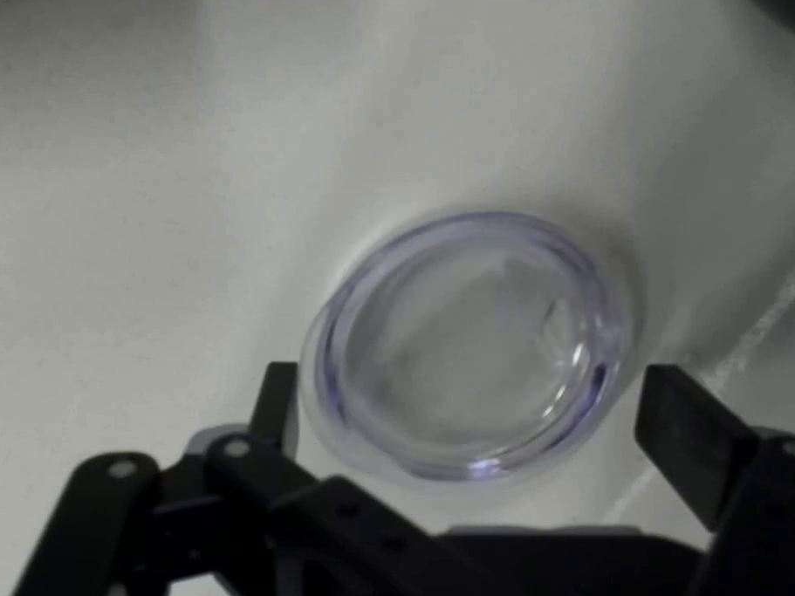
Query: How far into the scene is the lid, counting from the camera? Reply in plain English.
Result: It's 17.5 cm away.
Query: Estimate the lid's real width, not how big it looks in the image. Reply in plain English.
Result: About 8.9 cm.
